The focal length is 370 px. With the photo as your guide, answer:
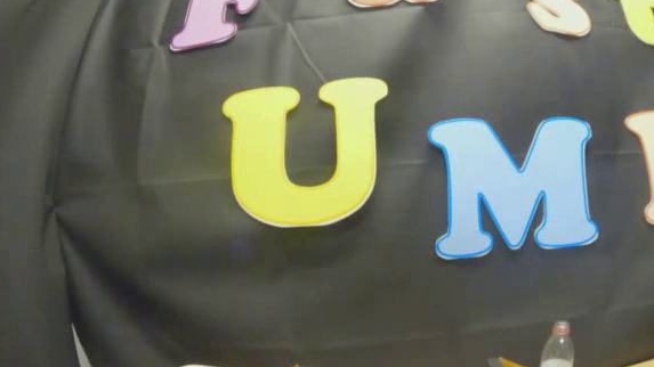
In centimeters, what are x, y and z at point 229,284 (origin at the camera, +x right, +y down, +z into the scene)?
(-20.6, 23.0, 70.7)

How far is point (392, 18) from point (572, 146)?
0.49m

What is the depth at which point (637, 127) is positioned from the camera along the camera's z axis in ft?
1.90

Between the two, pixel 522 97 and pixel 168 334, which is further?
pixel 168 334

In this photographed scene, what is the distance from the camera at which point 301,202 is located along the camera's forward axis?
2.219 ft

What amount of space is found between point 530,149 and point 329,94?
409 mm

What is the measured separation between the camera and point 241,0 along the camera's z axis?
31.67 inches

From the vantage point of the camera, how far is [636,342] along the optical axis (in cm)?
54.4

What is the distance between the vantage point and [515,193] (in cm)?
61.3

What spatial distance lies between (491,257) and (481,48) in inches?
19.46

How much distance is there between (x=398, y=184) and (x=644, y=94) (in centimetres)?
66.2

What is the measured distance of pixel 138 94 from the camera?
2.517 feet

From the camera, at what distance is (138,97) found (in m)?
0.77

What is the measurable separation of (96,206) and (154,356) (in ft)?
1.44

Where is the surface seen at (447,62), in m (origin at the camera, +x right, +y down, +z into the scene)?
(0.237, -0.288, 0.680)

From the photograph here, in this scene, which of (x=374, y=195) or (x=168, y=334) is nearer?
(x=374, y=195)

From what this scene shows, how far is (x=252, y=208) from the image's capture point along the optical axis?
2.273 ft

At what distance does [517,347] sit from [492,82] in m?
0.63

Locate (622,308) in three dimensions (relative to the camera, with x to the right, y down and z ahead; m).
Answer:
(0.637, 0.307, 0.556)

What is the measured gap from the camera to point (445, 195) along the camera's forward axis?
25.05 inches

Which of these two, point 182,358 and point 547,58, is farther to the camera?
point 182,358
